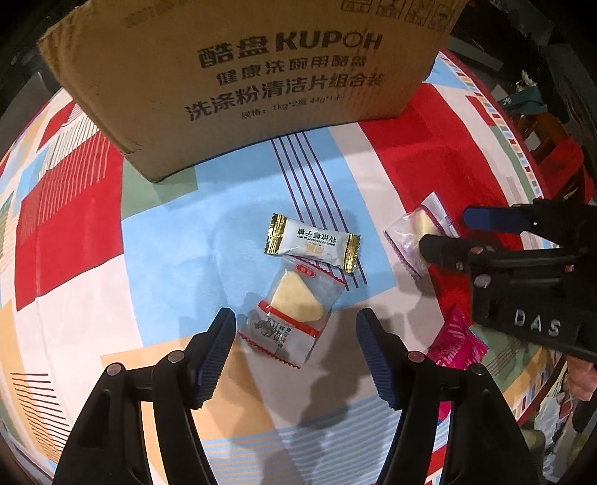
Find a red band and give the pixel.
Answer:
[283,316]

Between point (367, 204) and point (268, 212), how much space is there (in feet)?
0.235

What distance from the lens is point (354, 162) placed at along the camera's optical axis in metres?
0.166

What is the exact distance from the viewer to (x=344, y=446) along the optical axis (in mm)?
122

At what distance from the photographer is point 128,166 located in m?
0.157

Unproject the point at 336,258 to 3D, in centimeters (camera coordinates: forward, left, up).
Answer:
(14.0, -2.5, -0.3)

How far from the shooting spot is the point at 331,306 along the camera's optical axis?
0.140 meters

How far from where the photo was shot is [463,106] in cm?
20.2

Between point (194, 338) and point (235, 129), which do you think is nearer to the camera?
point (194, 338)

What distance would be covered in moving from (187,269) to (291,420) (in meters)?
0.125

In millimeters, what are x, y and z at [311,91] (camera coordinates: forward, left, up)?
(123, -10, 106)

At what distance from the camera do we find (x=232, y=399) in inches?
4.99

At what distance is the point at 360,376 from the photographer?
135 mm

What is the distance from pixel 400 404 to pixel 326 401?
86 millimetres

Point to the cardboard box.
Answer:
(238, 74)

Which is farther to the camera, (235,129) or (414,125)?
(414,125)

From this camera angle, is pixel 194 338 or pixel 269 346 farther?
pixel 269 346

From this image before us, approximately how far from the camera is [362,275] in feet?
0.487

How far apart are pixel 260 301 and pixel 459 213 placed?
0.181 metres
